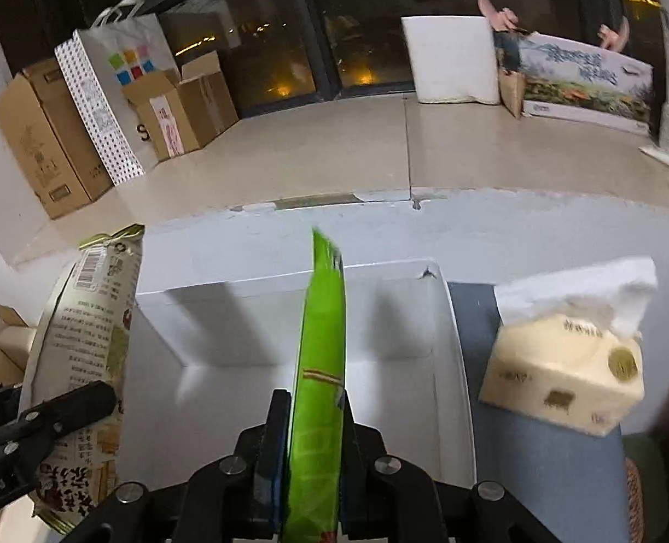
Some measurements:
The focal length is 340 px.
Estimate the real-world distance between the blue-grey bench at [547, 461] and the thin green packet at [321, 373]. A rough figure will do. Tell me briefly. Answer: My estimate is 249 mm.
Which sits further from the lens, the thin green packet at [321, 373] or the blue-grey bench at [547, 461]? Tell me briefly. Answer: The blue-grey bench is farther.
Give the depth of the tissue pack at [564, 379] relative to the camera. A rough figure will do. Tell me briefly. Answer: Around 193 mm.
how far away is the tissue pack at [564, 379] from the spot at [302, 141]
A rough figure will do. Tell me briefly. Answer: Roughly 475 mm.
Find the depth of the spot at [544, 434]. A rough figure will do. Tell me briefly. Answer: 223 mm or so.
